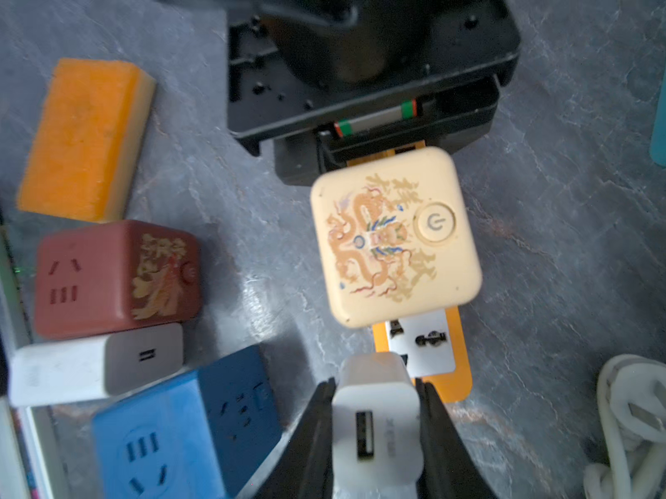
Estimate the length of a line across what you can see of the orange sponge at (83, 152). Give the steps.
Actual size: about 11.3 cm
Edge pixels: (67, 218), (107, 60)
Size in pixels = sqrt((107 - 67)^2 + (218 - 60)^2) = 163 px
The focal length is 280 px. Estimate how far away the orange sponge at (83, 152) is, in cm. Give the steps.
Distance from the camera = focal length * actual size / size in pixels = 280 * 11.3 / 163 = 19.4 cm
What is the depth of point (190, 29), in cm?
22.8
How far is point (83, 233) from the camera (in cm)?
15.4
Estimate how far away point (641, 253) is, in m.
0.174
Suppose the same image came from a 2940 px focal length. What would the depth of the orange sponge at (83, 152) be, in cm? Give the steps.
Distance from the camera = focal length * actual size / size in pixels = 2940 * 11.3 / 163 = 203.8 cm
